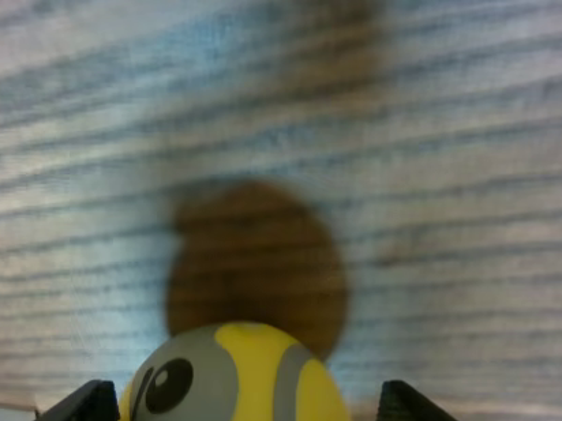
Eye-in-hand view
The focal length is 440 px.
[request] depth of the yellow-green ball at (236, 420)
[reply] 0.09 m
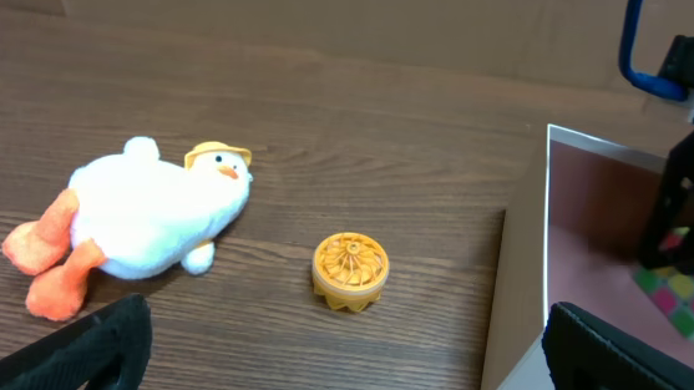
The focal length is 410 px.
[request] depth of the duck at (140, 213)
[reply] 0.23 m
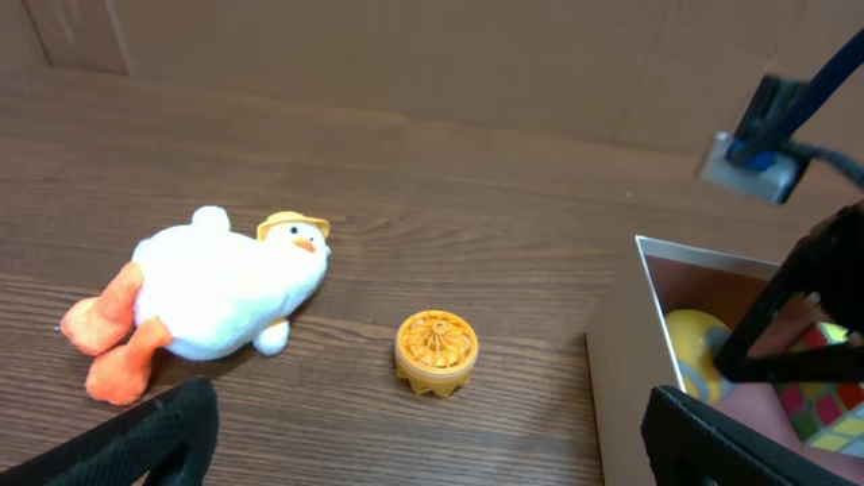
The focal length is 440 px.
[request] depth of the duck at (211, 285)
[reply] 0.24 m
